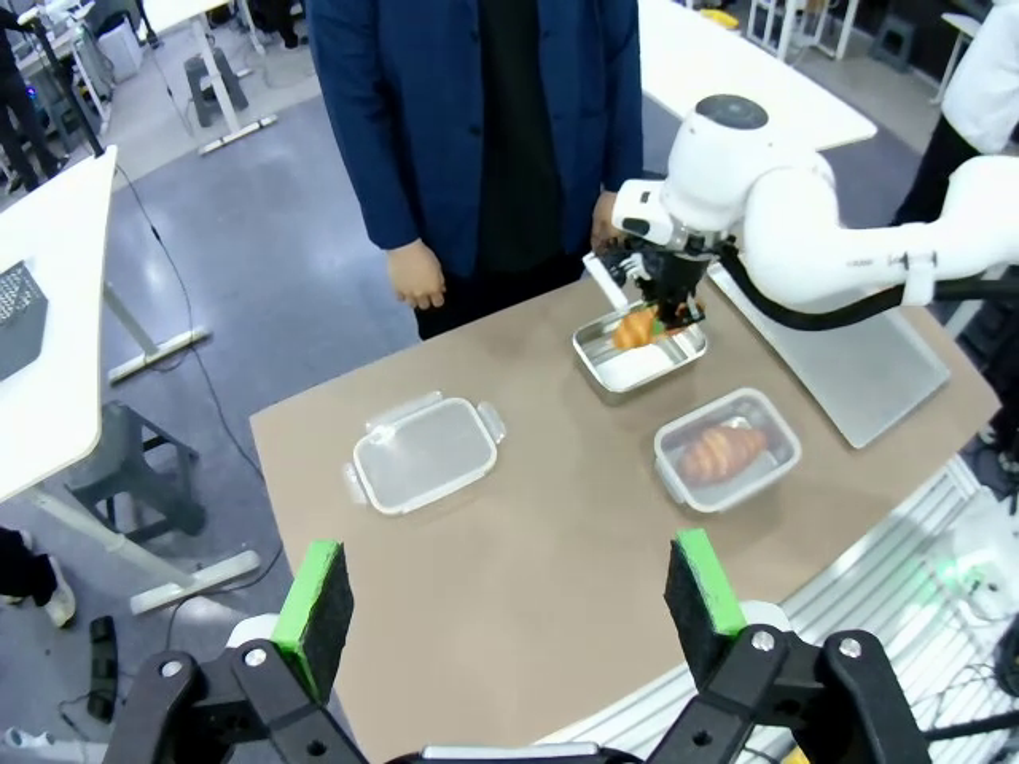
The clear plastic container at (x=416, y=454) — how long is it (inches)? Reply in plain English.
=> Maybe 9.1 inches.
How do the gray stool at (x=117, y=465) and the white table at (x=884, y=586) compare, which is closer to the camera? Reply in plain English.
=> The white table is nearer.
